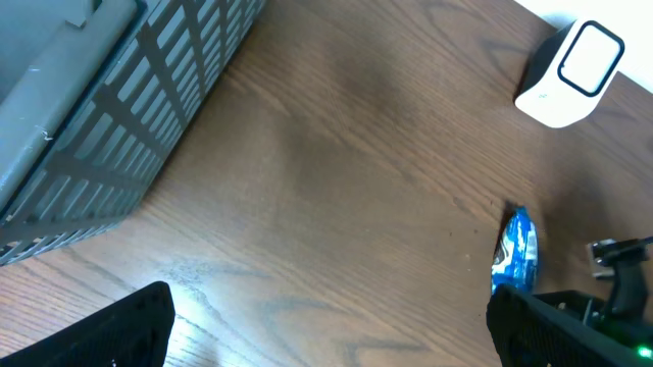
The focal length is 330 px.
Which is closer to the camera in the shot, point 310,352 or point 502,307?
point 502,307

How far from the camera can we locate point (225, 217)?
38.3cm

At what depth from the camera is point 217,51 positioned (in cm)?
29.9

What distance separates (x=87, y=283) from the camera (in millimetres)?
346

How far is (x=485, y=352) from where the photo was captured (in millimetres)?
430

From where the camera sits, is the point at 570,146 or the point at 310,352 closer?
the point at 310,352

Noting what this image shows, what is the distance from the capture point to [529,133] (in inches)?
19.29

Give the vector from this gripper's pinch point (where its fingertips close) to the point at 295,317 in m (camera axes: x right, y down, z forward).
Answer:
(-0.038, 0.122, 0.290)

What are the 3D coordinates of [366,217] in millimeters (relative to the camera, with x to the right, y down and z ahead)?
(48, 42, 420)

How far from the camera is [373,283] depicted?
0.41 metres

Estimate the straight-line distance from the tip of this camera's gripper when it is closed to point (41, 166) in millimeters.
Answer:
137

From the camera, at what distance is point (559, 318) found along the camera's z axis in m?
0.07

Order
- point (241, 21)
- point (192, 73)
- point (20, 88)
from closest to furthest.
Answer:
point (20, 88), point (192, 73), point (241, 21)

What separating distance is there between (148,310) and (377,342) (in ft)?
1.20

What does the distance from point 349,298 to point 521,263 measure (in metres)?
0.23

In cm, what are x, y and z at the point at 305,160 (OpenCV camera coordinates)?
(-2.9, -2.9, 41.3)

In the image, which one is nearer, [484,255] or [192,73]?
[192,73]

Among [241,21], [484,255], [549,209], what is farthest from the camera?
[549,209]

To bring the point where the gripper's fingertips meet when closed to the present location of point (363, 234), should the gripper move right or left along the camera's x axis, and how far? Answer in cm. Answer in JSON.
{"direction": "right", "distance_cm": 4.5}

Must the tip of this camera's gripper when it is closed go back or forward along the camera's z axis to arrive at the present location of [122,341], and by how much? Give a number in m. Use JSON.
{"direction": "back", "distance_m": 0.018}

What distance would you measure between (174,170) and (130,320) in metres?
0.33

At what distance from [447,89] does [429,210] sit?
0.580ft

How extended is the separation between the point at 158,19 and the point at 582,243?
586 mm

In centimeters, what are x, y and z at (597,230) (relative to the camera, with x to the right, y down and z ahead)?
(40.5, 7.1, 49.4)

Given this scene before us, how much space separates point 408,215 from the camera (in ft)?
1.42

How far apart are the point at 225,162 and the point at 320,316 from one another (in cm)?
21.4

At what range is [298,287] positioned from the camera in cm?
39.1
